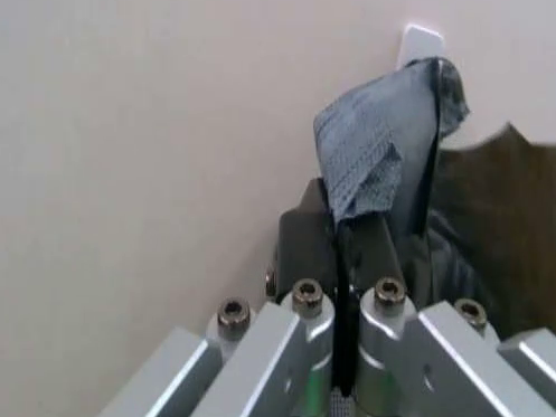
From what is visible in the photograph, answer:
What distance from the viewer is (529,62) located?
1.373 feet

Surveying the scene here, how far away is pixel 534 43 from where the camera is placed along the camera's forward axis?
41.5cm

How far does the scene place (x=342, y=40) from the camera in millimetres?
371

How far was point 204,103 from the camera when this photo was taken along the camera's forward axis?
0.357 m

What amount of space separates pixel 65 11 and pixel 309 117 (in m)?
0.234

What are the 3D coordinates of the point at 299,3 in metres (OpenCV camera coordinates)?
(0.022, -0.152, 0.356)

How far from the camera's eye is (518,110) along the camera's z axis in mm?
428

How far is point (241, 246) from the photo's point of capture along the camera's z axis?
39.3cm

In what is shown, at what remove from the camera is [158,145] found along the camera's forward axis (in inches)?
14.02

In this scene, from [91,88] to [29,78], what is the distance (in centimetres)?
4.9

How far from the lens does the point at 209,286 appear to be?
394 millimetres

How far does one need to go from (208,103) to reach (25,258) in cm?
20.6

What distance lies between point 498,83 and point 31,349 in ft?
1.817

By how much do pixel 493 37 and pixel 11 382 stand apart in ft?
1.926

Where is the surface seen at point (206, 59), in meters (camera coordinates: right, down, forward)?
(-0.068, -0.107, 0.349)

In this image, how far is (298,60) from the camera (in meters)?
0.366

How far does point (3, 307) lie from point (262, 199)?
0.855 ft

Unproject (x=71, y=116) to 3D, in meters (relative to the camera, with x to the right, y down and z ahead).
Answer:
(-0.188, -0.063, 0.336)
